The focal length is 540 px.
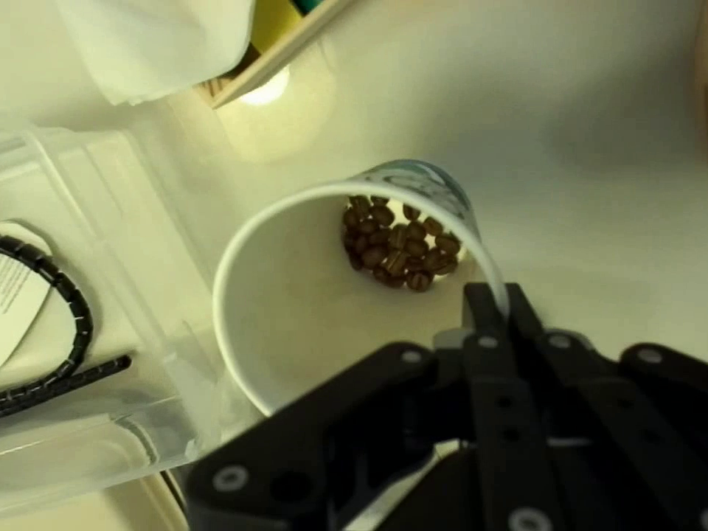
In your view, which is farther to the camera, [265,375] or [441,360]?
[265,375]

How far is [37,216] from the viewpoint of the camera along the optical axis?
0.383 m

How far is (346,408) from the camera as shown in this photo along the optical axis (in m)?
0.103

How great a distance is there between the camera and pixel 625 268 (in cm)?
37.7

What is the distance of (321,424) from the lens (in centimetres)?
9.9

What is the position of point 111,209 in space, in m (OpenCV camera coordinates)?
(-0.162, -0.038, 0.378)

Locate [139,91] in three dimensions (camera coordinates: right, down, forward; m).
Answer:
(-0.098, -0.079, 0.256)

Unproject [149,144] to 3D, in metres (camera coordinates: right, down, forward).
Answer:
(-0.131, -0.077, 0.358)

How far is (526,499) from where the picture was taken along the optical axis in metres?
0.071

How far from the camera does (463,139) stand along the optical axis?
1.127 feet

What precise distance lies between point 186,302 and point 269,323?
0.237 m

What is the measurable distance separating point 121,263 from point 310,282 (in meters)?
0.231

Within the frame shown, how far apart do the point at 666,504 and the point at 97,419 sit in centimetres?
41.3

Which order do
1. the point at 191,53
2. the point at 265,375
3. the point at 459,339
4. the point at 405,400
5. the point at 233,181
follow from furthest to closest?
the point at 233,181, the point at 191,53, the point at 265,375, the point at 459,339, the point at 405,400

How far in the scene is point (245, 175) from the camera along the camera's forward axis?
1.186 feet

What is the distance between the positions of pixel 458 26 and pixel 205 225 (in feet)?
0.680

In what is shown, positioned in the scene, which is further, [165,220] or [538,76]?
[165,220]

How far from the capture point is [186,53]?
254mm

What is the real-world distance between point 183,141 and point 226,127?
30 mm

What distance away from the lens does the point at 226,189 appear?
1.202ft

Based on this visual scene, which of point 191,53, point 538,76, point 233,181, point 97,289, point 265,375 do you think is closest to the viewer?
point 265,375

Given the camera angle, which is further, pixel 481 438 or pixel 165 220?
pixel 165 220

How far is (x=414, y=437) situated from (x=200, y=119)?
28.6 cm
